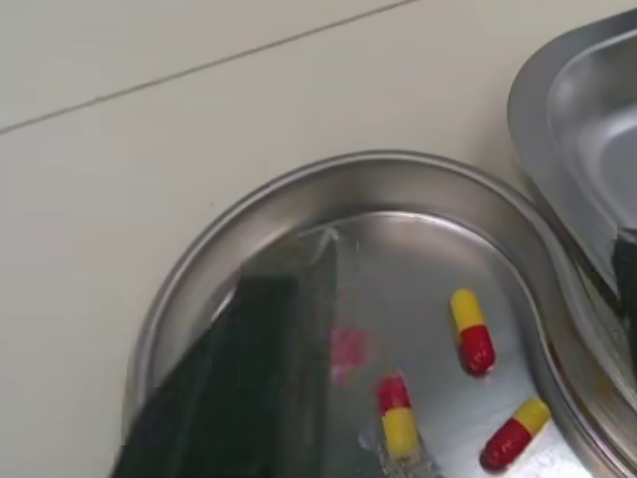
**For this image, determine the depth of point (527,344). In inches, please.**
Close to 7.2 inches.

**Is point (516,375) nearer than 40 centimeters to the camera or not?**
yes

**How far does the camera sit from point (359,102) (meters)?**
Maybe 0.244 meters.

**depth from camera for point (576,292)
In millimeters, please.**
Depth: 167 millimeters.

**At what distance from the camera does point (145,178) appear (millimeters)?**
Estimated at 238 millimeters.

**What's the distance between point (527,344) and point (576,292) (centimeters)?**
Just about 2.3 centimeters.

